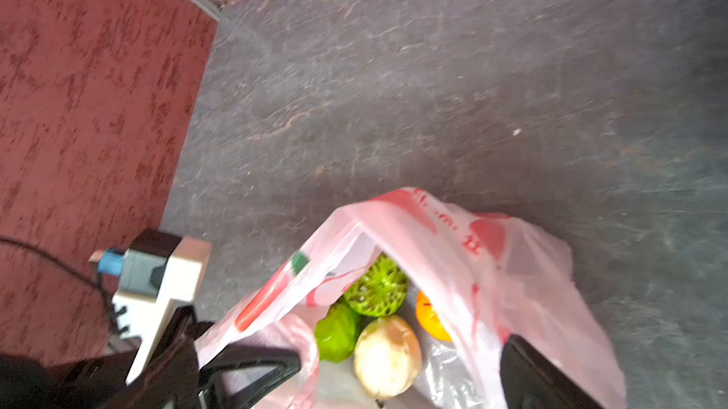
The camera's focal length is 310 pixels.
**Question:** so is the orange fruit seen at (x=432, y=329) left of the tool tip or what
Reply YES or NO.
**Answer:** NO.

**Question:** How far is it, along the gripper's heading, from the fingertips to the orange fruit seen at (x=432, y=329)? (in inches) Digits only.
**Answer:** 6.3

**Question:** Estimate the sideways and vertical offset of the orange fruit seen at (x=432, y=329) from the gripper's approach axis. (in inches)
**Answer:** right by 3.7 / down by 7.5

